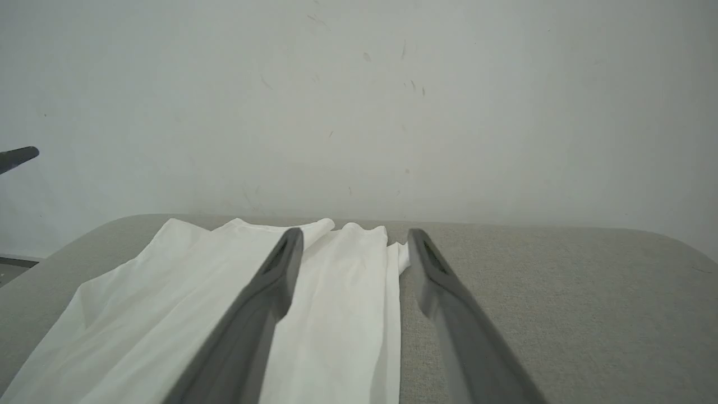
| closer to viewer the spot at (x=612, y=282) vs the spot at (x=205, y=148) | spot at (x=612, y=282) |
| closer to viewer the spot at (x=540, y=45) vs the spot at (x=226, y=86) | spot at (x=540, y=45) |
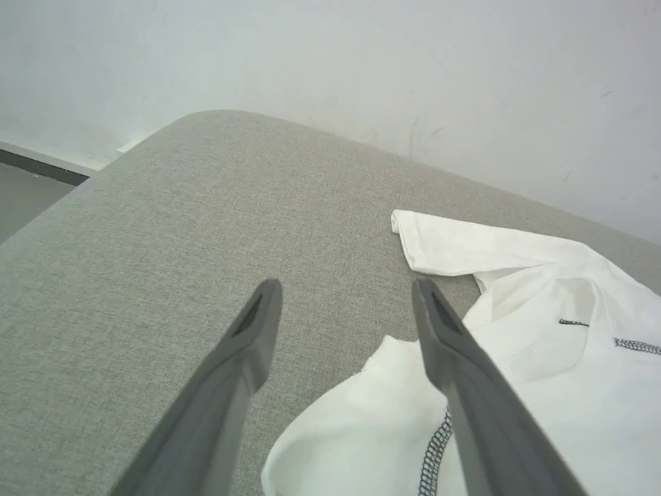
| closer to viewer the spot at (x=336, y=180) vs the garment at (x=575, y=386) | garment at (x=575, y=386) |
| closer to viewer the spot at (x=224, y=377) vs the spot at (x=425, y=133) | spot at (x=224, y=377) |
